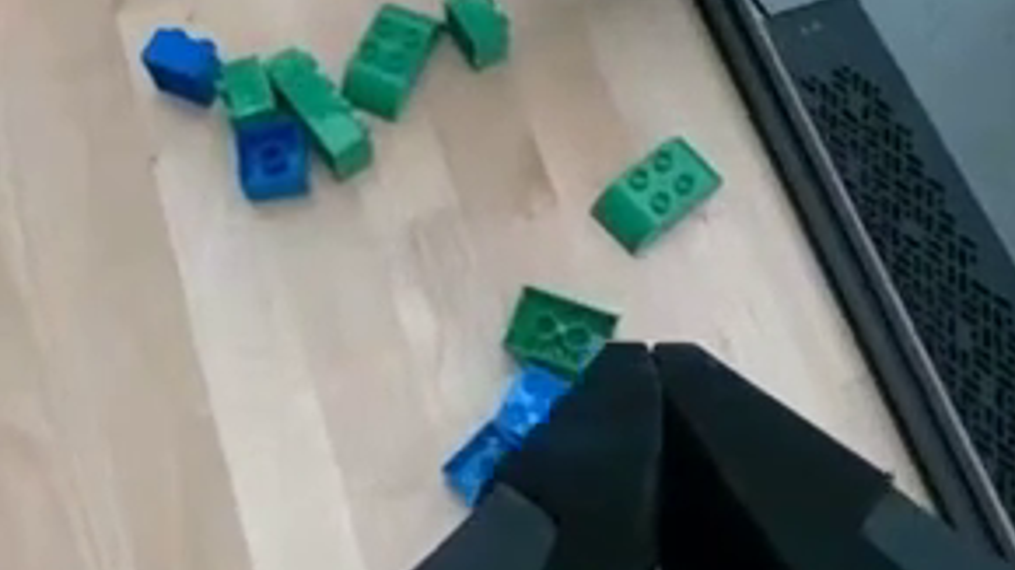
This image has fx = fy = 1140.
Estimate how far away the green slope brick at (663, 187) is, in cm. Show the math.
Physical size ≈ 5.8 cm
Opposite edges: (610, 230), (700, 158)
Size in pixels = √((700 - 610)² + (230 - 158)²) = 115 px
Depth = focal length × physical size / size in pixels = 1140 × 5.8 / 115 = 57.5 cm
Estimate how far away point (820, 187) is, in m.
0.574
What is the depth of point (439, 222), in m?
0.569
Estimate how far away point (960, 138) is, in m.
1.600
